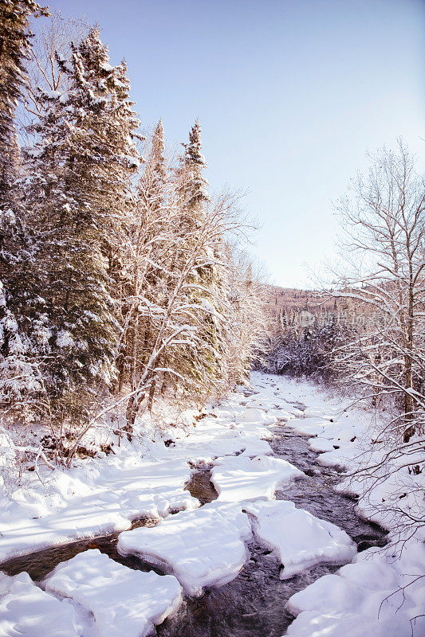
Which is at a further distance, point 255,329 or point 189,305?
point 255,329

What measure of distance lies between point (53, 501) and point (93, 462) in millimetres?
1888

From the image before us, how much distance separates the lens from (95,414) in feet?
26.0

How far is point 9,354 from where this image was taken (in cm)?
656

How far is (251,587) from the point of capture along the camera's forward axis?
4605 mm

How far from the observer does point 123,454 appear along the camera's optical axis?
29.5ft

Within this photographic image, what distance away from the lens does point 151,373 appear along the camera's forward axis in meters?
10.9

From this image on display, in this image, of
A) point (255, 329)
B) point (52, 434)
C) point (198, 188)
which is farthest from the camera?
point (255, 329)

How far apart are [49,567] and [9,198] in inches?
329

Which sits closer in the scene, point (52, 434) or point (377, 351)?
point (52, 434)

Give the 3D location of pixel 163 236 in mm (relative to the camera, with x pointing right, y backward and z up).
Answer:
(-1731, -10305, 2889)

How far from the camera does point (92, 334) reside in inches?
323

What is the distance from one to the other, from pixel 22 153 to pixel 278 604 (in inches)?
456

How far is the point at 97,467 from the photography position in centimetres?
786

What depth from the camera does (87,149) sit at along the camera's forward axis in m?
8.78

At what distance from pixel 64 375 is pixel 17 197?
506cm

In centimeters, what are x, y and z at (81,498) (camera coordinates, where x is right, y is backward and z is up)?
(-290, -653, -399)

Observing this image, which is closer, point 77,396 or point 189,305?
point 77,396

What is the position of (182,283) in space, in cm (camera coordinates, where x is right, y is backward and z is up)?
(-114, -1107, 133)

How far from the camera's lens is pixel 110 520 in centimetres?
587

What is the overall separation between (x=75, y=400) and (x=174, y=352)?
15.0ft

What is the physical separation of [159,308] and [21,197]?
4.88 m

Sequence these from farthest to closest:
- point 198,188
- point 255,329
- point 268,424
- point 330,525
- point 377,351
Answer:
point 255,329, point 268,424, point 198,188, point 377,351, point 330,525
